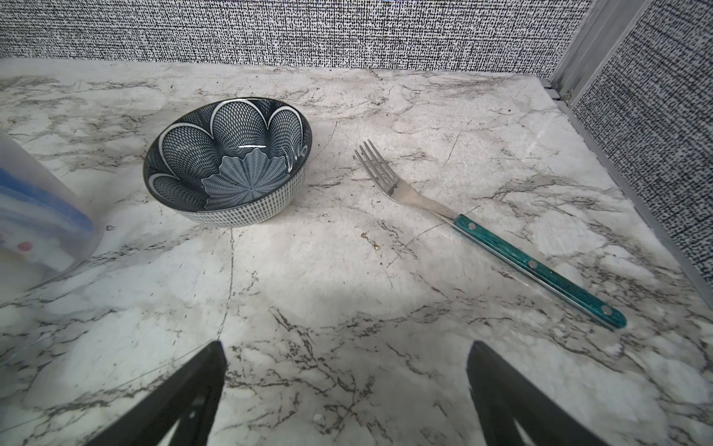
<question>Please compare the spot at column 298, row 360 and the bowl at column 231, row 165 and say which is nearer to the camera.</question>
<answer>Looks like the spot at column 298, row 360.</answer>
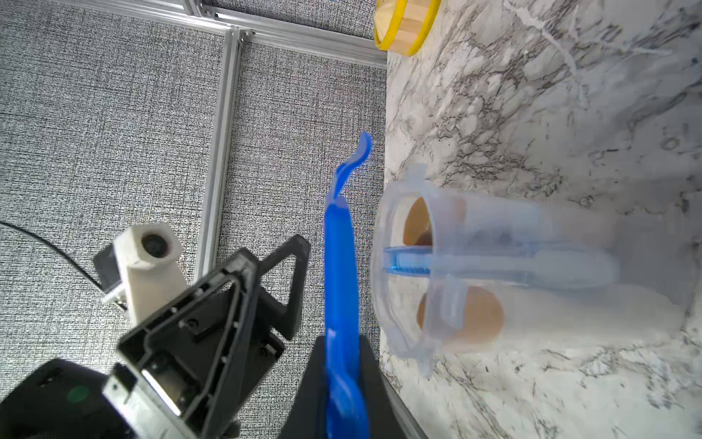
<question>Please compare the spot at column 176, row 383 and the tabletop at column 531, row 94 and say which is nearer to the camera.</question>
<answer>Looks like the spot at column 176, row 383.</answer>
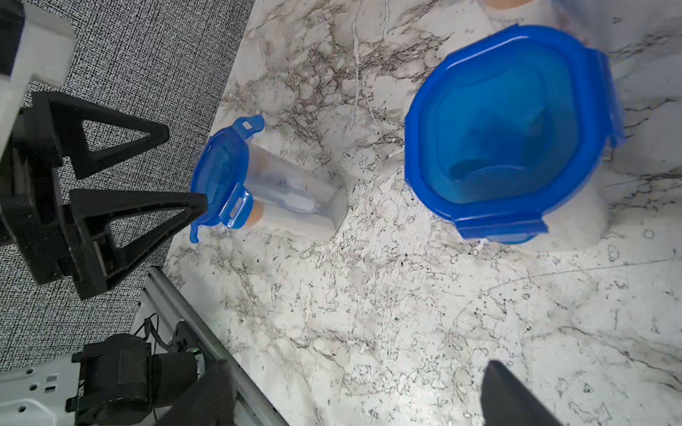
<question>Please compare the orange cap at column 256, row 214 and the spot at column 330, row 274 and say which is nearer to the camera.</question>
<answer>Looks like the orange cap at column 256, row 214.</answer>
